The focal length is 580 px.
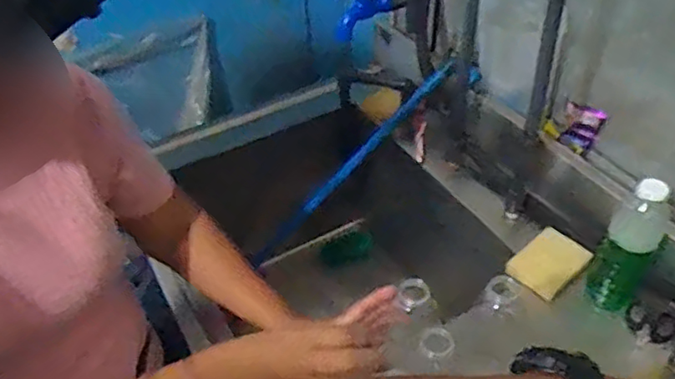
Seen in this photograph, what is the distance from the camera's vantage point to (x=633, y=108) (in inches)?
35.35

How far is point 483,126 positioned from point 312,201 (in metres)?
0.37

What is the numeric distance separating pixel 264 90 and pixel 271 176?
0.21m

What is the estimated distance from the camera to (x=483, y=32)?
0.95m

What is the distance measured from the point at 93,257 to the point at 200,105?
0.66 m

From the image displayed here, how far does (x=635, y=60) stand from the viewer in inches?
34.01

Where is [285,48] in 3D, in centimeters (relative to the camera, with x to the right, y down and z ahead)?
(-11.0, -29.7, 122.1)

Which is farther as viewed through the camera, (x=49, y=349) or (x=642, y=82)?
(x=642, y=82)

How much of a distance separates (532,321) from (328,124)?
0.55 meters

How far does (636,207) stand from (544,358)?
34.9 centimetres

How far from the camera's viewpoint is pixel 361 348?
46.7 centimetres

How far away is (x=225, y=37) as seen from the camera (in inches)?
46.62

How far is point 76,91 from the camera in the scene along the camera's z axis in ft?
2.05

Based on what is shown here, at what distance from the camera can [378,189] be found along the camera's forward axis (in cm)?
138.6

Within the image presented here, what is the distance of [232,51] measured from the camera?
120.2 centimetres

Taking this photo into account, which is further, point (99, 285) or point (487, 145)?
point (487, 145)

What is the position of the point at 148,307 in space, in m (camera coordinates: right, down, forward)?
(-0.292, 0.182, 0.897)

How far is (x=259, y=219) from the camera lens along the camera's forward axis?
1216 millimetres

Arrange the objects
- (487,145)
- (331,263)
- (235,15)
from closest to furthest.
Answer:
(487,145), (235,15), (331,263)

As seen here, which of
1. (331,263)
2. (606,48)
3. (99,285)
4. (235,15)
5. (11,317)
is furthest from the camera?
(331,263)

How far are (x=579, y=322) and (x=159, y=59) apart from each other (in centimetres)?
93.1

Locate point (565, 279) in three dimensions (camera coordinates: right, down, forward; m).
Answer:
(0.317, 0.124, 0.806)

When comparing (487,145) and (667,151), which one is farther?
(487,145)
